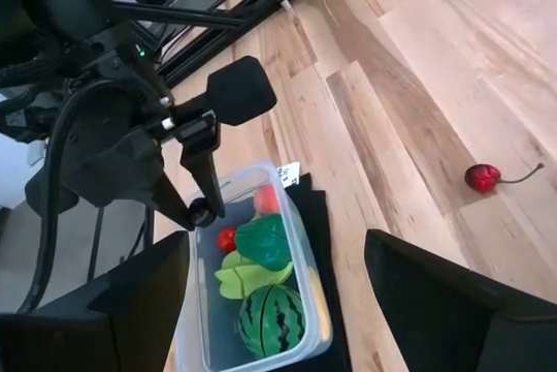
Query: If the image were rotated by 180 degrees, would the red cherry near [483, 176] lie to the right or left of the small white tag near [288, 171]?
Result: left
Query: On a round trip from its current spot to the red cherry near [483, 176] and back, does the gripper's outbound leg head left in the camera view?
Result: no
